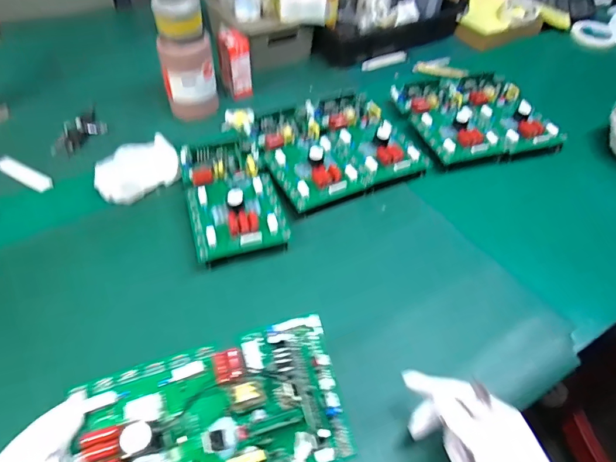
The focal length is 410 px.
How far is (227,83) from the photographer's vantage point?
801 millimetres

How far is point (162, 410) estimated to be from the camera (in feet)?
1.168

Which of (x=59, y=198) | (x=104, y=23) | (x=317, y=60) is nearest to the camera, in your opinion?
(x=59, y=198)

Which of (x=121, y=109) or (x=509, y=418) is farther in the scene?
(x=121, y=109)

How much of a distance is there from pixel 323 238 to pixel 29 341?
0.380 m

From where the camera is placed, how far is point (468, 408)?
0.378 metres

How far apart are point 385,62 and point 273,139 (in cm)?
40.5

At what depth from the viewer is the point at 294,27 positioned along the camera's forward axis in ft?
2.767

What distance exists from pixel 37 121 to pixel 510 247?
3.048ft

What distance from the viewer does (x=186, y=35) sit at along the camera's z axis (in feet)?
2.195

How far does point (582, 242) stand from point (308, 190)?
20.47 inches

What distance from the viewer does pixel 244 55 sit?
0.757 meters

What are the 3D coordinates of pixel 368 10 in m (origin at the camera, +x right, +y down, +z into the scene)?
(0.143, -0.526, 0.985)

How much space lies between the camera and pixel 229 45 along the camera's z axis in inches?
29.25

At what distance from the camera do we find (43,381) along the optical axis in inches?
18.36

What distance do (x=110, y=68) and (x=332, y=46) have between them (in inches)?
18.96

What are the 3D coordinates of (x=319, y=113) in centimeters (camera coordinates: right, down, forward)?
(1.9, -20.5, 72.2)

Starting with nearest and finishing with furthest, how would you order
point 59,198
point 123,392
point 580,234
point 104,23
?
point 123,392 < point 59,198 < point 580,234 < point 104,23

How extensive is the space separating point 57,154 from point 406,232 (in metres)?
0.578

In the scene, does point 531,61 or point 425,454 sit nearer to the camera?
point 425,454

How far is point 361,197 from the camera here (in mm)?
642

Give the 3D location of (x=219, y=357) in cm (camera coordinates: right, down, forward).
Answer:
(-7.7, 11.0, 35.9)

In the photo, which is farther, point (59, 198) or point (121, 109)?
point (121, 109)
